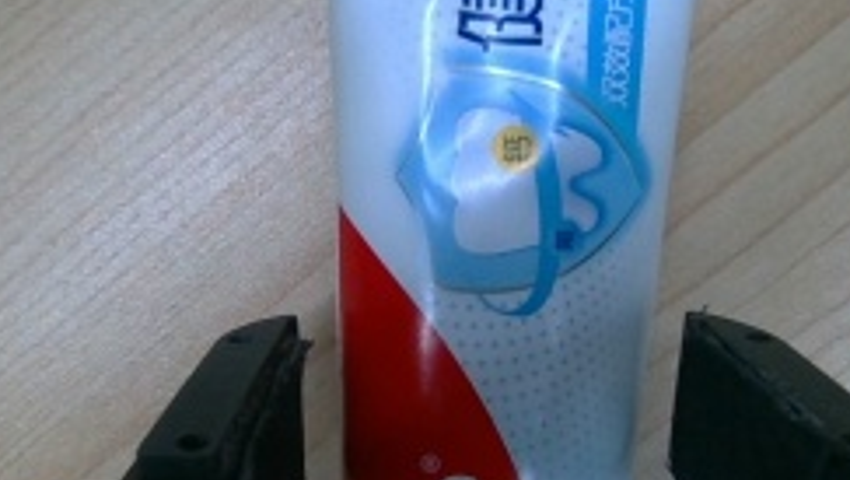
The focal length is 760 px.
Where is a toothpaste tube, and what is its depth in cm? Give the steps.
Position in the image: (512, 8)
Opposite edges: (341, 329), (645, 329)
Size in pixels = 645 − 341 = 304 px
True size ≈ 3.3 cm
Distance = focal length × true size ÷ size in pixels = 760 × 3.3 ÷ 304 = 8.2 cm
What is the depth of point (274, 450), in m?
0.081
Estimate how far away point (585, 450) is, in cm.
9.2
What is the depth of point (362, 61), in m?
0.091
